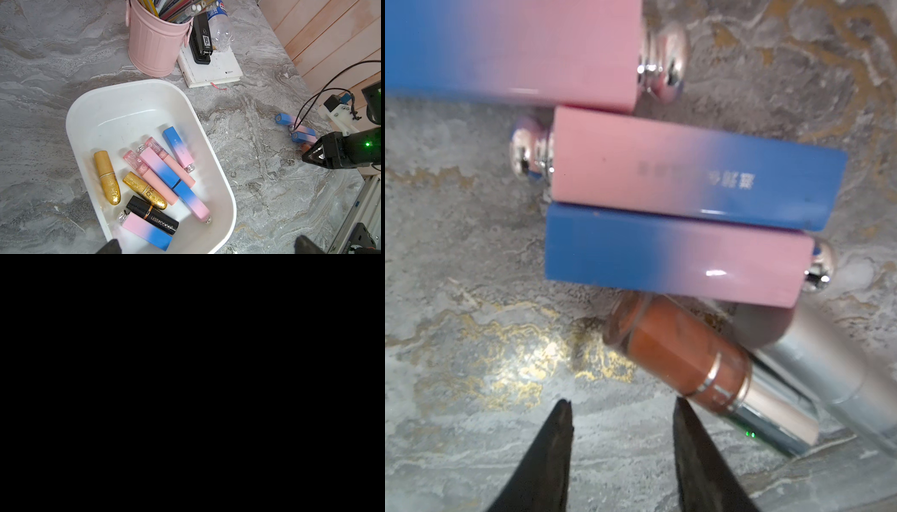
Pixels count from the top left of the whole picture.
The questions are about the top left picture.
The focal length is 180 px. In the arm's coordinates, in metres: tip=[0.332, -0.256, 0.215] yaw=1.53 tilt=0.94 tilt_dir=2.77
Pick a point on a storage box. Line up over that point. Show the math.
Storage box: pixel (124, 120)
Going straight down, the gripper lands at: (156, 231)
Offset right in the image ≈ -0.066 m
Offset up in the image ≈ 0.157 m
Image right, in the arm's axes = (cos(yaw), sin(yaw)) = (cos(1.53), sin(1.53)) = (0.041, 0.999)
Image up, in the arm's axes = (-sin(yaw), cos(yaw)) = (-0.999, 0.041)
Move = offset right * image right + offset up * image up = -0.066 * (0.041, 0.999) + 0.157 * (-0.999, 0.041) = (-0.160, -0.059) m
Target = tip + move = (0.332, -0.256) + (-0.160, -0.059) = (0.172, -0.315) m
Length of the move = sqrt((-0.160)^2 + (-0.059)^2) = 0.171 m
Lined up before the move (within 0.02 m)? 0.171 >= 0.02, so no
